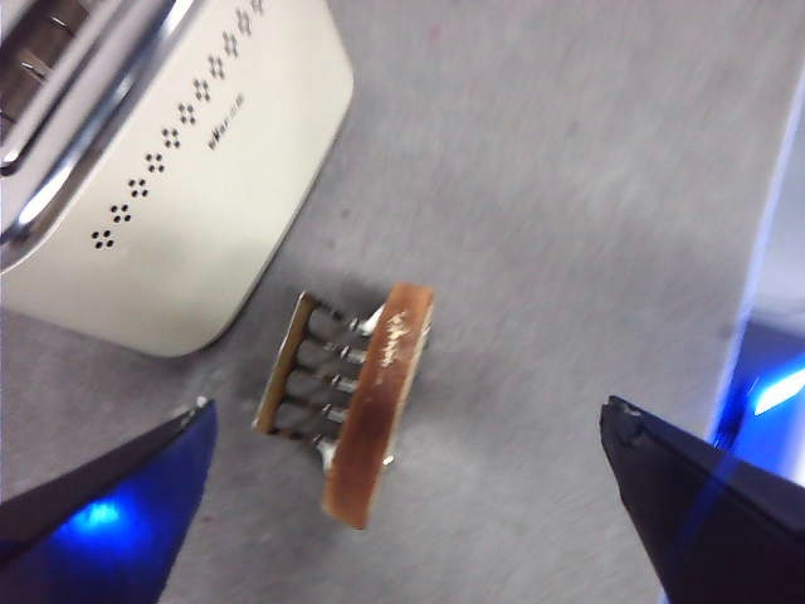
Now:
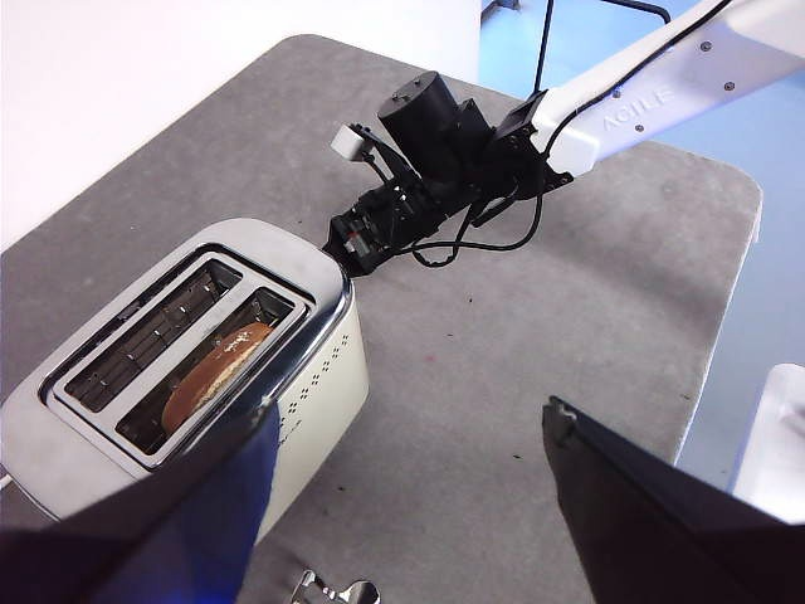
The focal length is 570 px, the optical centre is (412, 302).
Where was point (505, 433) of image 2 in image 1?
[555, 95]
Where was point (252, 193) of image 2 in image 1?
out of view
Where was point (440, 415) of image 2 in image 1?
[462, 93]
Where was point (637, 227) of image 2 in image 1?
out of view
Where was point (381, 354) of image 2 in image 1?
[367, 31]
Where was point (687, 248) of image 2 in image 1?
out of view
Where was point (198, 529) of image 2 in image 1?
on the gripper
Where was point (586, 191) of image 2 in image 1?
out of view
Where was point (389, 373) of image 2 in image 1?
[382, 54]
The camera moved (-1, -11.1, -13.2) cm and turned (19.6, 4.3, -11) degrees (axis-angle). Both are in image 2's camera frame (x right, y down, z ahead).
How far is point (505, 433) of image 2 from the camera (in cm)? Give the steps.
Same point in image 1: (555, 95)
Lens distortion: small
Without the rotation = (555, 95) rotated by (-19.6, -4.3, 11) degrees = (520, 323)
Shift in y = 323 - 433 = -110 px
Pixels from centre = 323 - 302 = 21 px
Depth = (focal length * move down - pixels from centre * move ahead) / shift = (570 * (-11.1) - 21 * (-13.2)) / (-110) = (-6327 - (-277.2)) / (-110) = -6049.8 / (-110) = 55.0 cm
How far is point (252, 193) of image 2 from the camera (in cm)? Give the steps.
Same point in image 1: out of view, so can't triangulate
Estimated depth ≈ 75.7 cm
